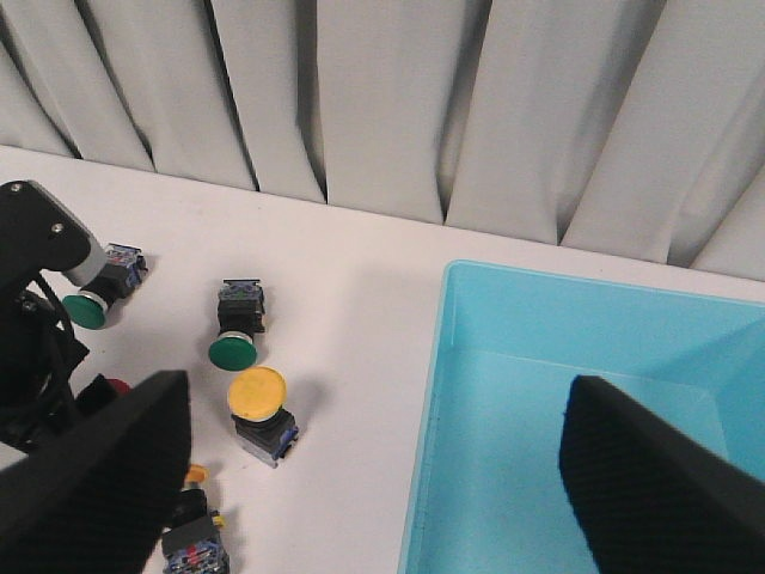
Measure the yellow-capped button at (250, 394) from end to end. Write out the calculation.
True size: about 3.7 cm
Endpoints: (228, 394), (285, 394)
Size in pixels = 285 - 228 = 57 px
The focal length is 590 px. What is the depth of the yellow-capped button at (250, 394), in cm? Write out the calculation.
Depth = focal length * true size / size in pixels = 590 * 3.7 / 57 = 38.3 cm
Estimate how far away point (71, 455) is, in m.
0.080
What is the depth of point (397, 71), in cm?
46.9
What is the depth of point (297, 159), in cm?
58.4
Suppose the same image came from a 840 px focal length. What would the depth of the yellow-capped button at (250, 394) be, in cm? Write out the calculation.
Depth = focal length * true size / size in pixels = 840 * 3.7 / 57 = 54.5 cm
